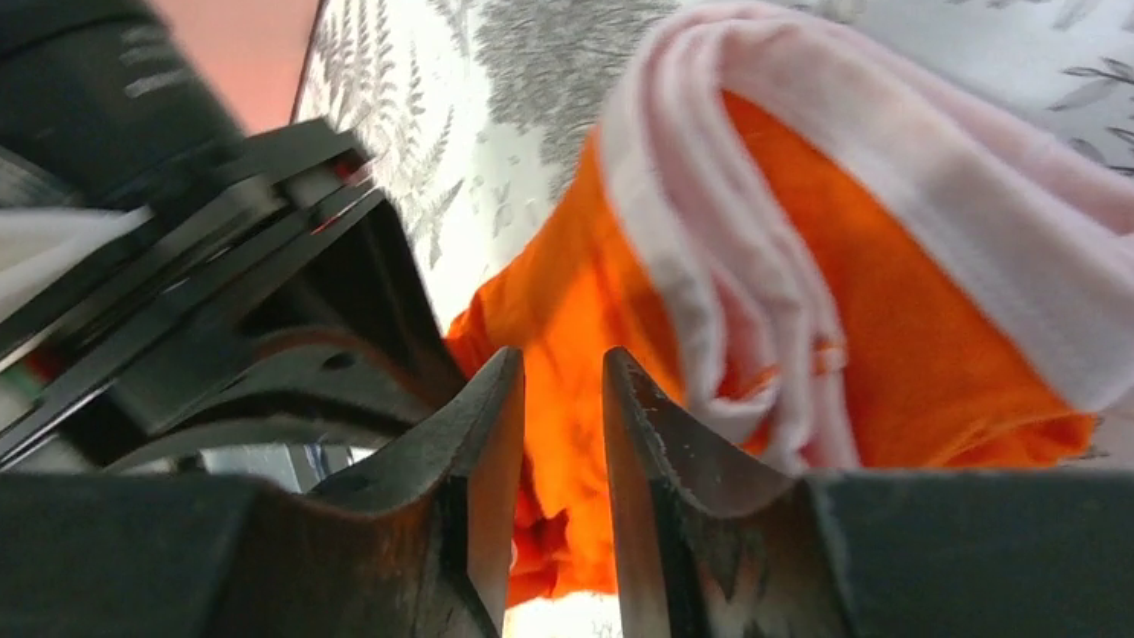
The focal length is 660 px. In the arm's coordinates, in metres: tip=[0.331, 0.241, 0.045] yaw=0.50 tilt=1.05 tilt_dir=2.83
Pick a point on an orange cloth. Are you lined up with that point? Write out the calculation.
Orange cloth: pixel (571, 302)
Where the gripper would land, going straight down: (679, 329)
Error right in the picture ≈ -0.018 m
Error up in the picture ≈ 0.007 m
Picture right, in the arm's axes = (cos(yaw), sin(yaw)) = (cos(0.50), sin(0.50)) = (0.878, 0.479)
Picture up, in the arm's axes = (-sin(yaw), cos(yaw)) = (-0.479, 0.878)
Move = error right × picture right + error up × picture up = -0.018 × (0.878, 0.479) + 0.007 × (-0.479, 0.878) = (-0.019, -0.002) m
New position = tip + move = (0.331, 0.241) + (-0.019, -0.002) = (0.312, 0.239) m
Distance to move = √((-0.019)² + (-0.002)²) = 0.019 m
Lined up (within 0.02 m)? 0.019 < 0.02, so yes
